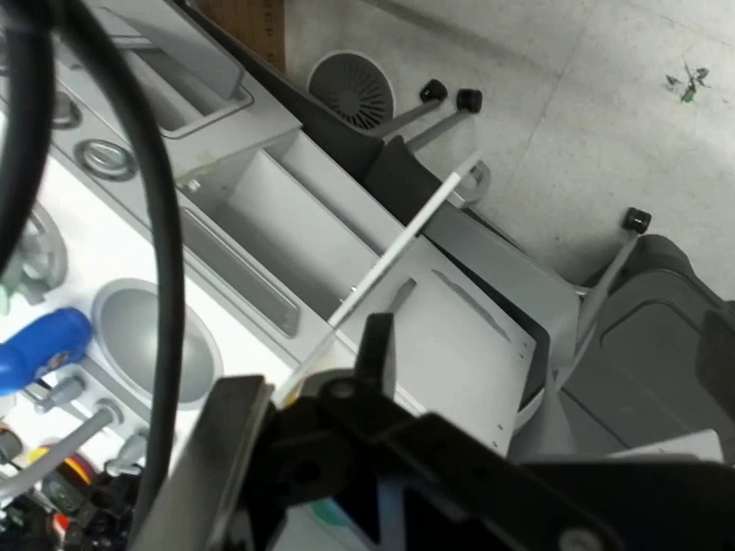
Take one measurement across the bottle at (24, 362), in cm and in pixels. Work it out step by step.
Physical size ~ 4.8 cm
Endpoints: (12, 337), (33, 381)
Apparent size = sqrt((33 - 12)**2 + (381 - 337)**2) = 49 px
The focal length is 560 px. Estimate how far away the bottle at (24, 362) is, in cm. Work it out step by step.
Distance = focal length * physical size / apparent size = 560 * 4.8 / 49 = 54.9 cm
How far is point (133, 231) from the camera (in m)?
0.539
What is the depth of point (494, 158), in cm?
132.9
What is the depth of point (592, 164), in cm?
126.9
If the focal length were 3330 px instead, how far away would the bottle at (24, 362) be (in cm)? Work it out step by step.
Distance = focal length * physical size / apparent size = 3330 * 4.8 / 49 = 326.2 cm
